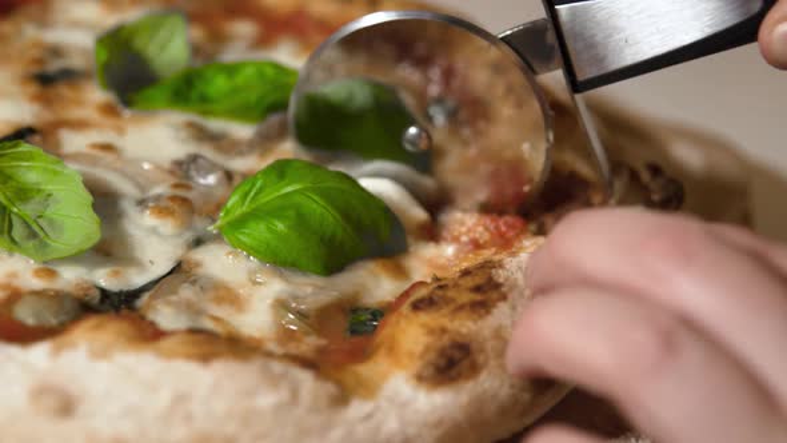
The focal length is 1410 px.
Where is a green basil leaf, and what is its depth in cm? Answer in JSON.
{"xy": [308, 219], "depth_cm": 34.0}
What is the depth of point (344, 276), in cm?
35.2
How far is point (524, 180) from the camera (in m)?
0.396
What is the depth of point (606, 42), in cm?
35.0
